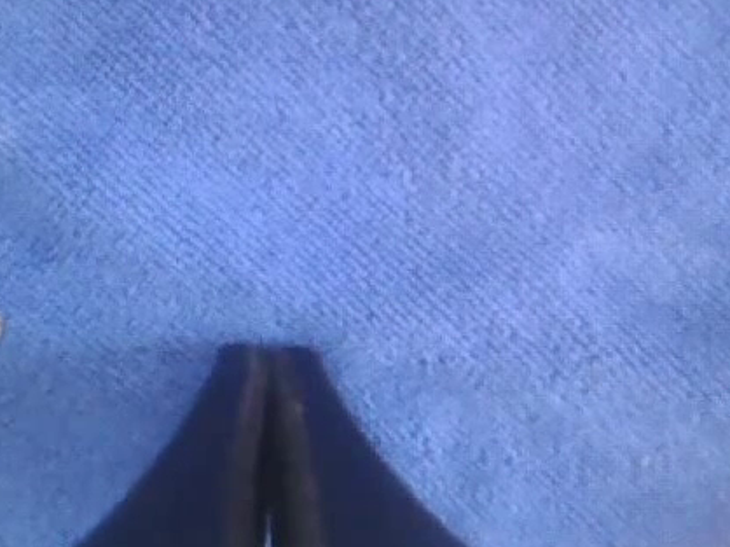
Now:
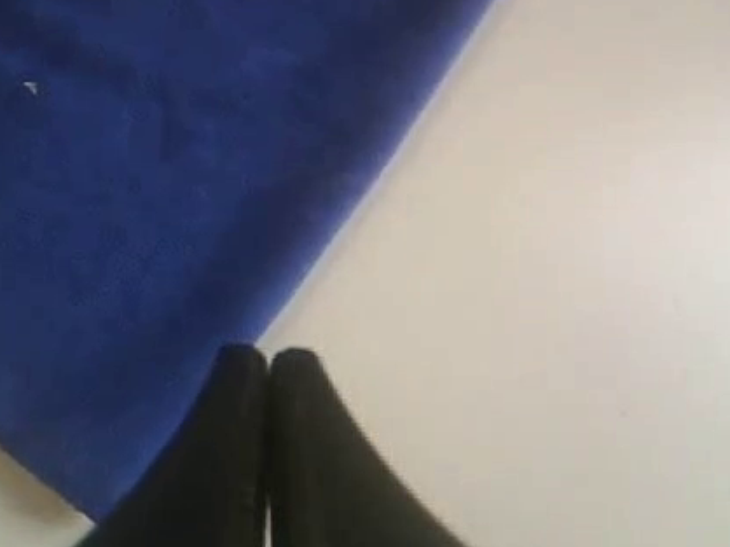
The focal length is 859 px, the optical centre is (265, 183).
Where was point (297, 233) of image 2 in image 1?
out of view
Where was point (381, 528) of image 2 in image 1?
on the gripper
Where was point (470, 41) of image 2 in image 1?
out of view
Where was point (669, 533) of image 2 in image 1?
out of view
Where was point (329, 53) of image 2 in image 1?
out of view
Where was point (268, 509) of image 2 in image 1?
on the gripper
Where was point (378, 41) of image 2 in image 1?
out of view
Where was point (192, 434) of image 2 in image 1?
on the gripper
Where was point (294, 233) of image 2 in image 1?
out of view
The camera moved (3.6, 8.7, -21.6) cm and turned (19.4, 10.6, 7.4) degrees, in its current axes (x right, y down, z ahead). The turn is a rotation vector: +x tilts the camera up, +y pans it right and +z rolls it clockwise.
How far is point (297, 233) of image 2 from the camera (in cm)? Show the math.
In image 1: out of view, so can't triangulate
Depth by eye ≈ 31.3 cm
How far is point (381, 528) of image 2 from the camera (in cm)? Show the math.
In image 1: it moves with the camera, so can't triangulate
Depth by eye ≈ 7.5 cm
